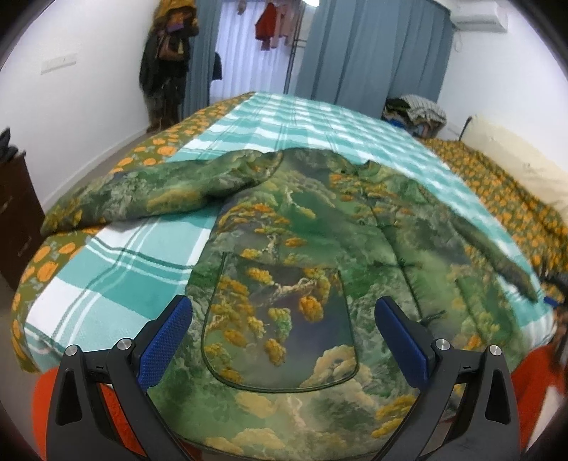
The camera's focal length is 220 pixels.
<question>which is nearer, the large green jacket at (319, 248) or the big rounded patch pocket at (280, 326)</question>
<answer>the big rounded patch pocket</answer>
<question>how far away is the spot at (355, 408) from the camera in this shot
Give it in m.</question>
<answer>0.126 meters</answer>
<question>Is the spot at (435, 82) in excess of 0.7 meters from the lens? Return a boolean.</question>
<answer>true</answer>
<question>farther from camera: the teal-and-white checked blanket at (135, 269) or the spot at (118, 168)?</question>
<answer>the spot at (118, 168)</answer>
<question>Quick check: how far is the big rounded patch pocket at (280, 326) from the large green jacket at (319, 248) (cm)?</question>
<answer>11.8 centimeters</answer>
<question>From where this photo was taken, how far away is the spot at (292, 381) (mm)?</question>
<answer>144 millimeters</answer>
